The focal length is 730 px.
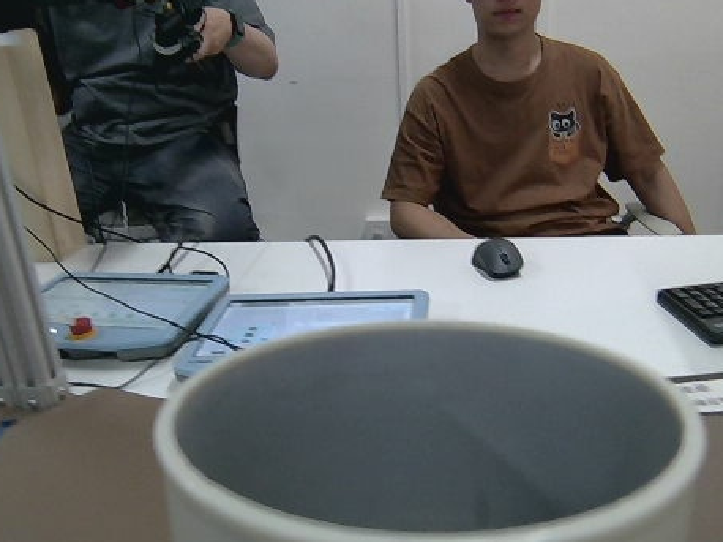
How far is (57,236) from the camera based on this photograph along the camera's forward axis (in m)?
1.32

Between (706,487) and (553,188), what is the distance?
3.848 feet

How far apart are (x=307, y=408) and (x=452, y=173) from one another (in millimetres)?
1543

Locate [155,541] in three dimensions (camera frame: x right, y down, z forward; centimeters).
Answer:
(-14.1, 18.4, 48.8)

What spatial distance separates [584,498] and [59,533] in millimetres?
473

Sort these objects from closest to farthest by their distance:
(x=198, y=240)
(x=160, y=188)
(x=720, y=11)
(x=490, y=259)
1. (x=490, y=259)
2. (x=198, y=240)
3. (x=160, y=188)
4. (x=720, y=11)

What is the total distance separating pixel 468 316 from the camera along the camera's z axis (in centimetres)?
99.9

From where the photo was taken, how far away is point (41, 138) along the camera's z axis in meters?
1.28

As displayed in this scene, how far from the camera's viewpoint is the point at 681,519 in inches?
3.94

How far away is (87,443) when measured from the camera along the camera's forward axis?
0.60 metres

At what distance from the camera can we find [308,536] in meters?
0.08

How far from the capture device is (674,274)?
1084mm

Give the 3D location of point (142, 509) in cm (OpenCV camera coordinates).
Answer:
(-15.9, 17.3, 52.0)

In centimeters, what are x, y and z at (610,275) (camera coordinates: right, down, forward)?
(37.1, 0.7, 109.4)

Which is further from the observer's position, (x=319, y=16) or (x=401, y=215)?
(x=319, y=16)

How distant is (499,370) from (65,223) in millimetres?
1337

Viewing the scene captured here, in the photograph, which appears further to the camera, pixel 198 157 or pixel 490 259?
pixel 198 157

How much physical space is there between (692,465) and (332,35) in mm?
2404

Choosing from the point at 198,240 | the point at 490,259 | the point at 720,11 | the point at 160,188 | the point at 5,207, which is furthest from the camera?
the point at 720,11

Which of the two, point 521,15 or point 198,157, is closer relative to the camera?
point 521,15

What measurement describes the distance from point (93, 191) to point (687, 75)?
1797mm

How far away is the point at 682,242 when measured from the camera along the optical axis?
119.6cm

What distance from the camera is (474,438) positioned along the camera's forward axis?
0.14 metres
